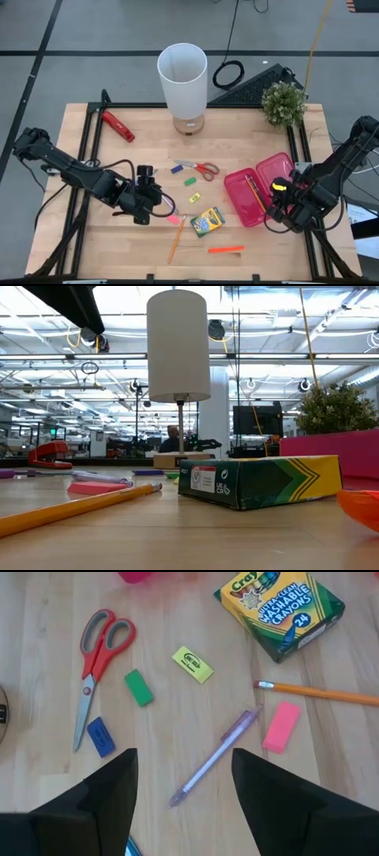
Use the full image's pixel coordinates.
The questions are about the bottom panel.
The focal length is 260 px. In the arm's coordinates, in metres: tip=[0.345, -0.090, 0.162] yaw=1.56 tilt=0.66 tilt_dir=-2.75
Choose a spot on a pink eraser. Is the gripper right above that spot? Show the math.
Pink eraser: at (281, 726)
Spot straight below the gripper: (220, 772)
Gap right in the image: about 0.062 m
Gap up in the image: about 0.043 m
Image right, in the arm's axes = (cos(yaw), sin(yaw)) = (cos(1.56), sin(1.56)) = (0.011, 1.000)
Image up, in the arm's axes = (-sin(yaw), cos(yaw)) = (-1.000, 0.011)
Move = gap right * image right + gap up * image up = 0.062 * (0.011, 1.000) + 0.043 * (-1.000, 0.011) = (-0.042, 0.062) m
Target = tip + move = (0.345, -0.090) + (-0.042, 0.062) = (0.303, -0.028) m
Distance to move = sqrt((-0.042)^2 + 0.062^2) = 0.075 m
Lined up (within 0.02 m)? 0.075 >= 0.02, so no
